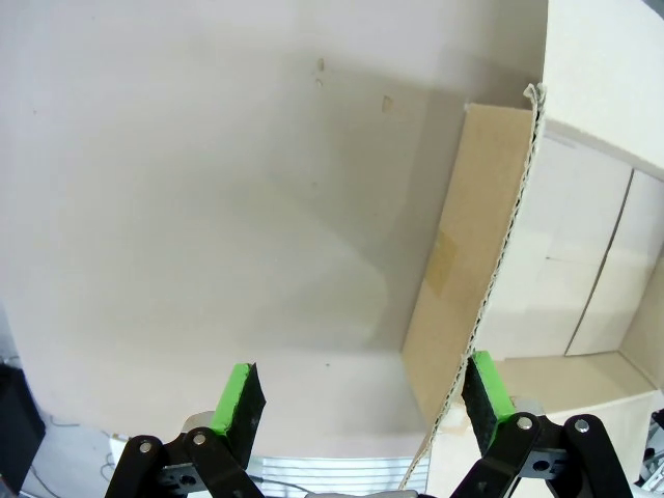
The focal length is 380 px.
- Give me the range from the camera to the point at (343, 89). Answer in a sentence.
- I'd say 0.264m.
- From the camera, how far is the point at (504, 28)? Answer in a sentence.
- I'd say 0.251m.
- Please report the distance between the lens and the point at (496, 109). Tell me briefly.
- Depth: 0.226m.
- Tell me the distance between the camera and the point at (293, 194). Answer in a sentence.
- The camera is 0.293m from the point at (293, 194).
